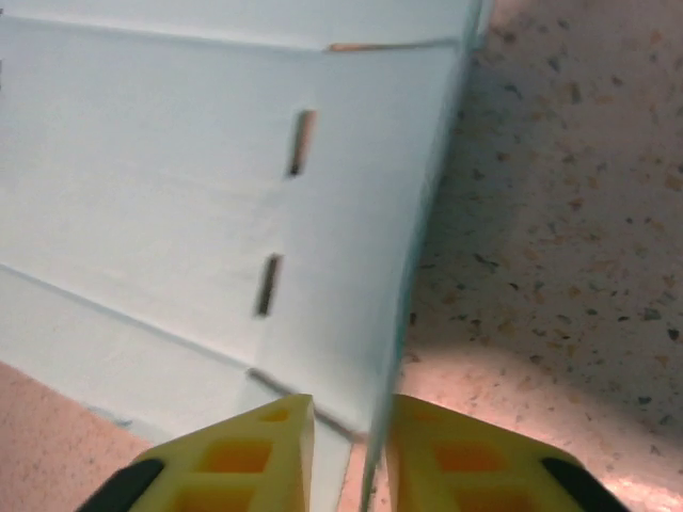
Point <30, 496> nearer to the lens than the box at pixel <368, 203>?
Nope
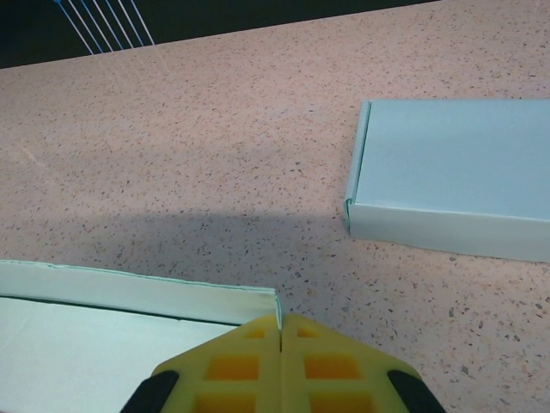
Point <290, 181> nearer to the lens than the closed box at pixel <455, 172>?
Nope
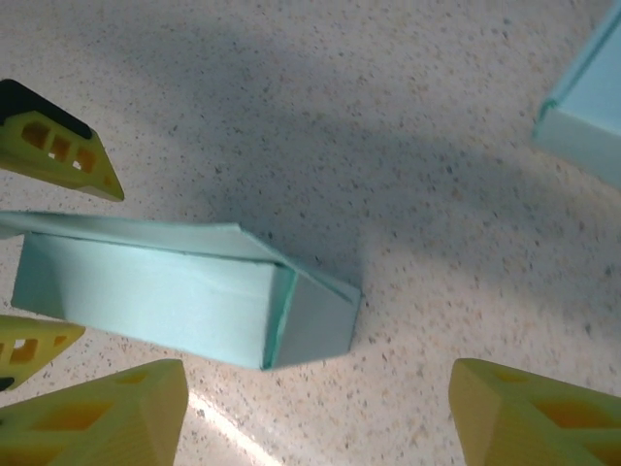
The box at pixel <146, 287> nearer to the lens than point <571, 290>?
Yep
